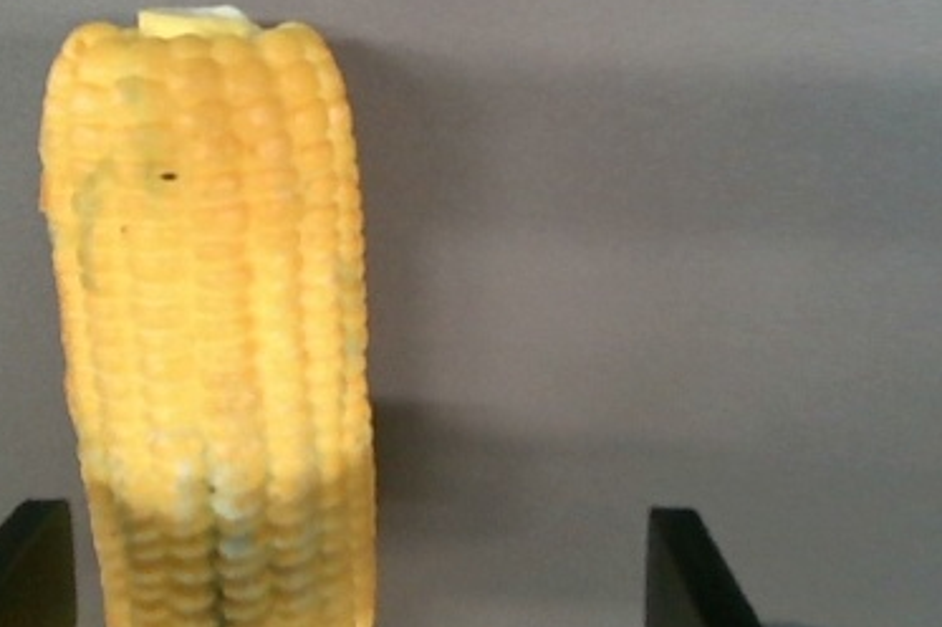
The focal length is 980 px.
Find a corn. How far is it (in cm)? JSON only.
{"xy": [210, 400], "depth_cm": 14.3}
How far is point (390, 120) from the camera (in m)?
0.178
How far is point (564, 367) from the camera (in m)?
0.187
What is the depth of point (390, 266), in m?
0.183
